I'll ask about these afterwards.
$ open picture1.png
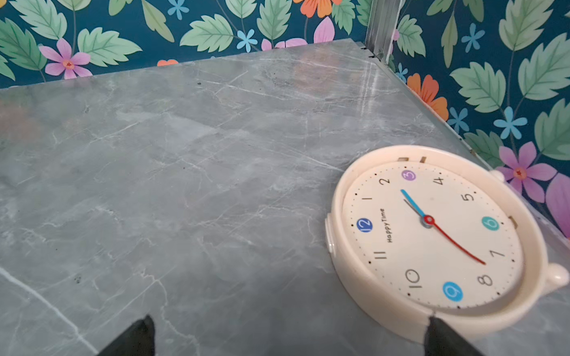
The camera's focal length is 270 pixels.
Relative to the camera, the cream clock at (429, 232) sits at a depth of 17.0 centimeters.
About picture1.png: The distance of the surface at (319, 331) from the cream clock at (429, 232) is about 8.8 centimeters.
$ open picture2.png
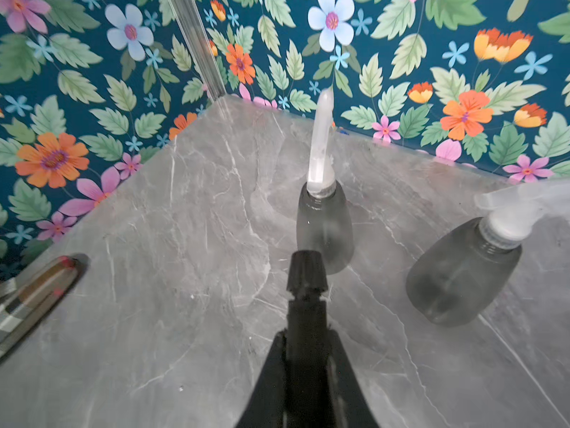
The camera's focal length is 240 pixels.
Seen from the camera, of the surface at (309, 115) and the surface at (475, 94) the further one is the surface at (309, 115).
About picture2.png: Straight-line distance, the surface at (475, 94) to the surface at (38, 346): 72.2 centimeters.
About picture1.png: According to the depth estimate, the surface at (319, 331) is 16.6 centimeters from the camera.
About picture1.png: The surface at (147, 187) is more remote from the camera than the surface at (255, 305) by 6.7 centimeters.
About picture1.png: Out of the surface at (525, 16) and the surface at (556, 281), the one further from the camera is the surface at (525, 16).
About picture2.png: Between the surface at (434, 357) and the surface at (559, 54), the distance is 37.3 centimeters.
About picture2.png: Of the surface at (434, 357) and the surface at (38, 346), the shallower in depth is the surface at (434, 357).
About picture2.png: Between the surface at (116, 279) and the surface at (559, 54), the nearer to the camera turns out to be the surface at (559, 54).
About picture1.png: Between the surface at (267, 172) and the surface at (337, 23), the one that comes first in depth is the surface at (267, 172).
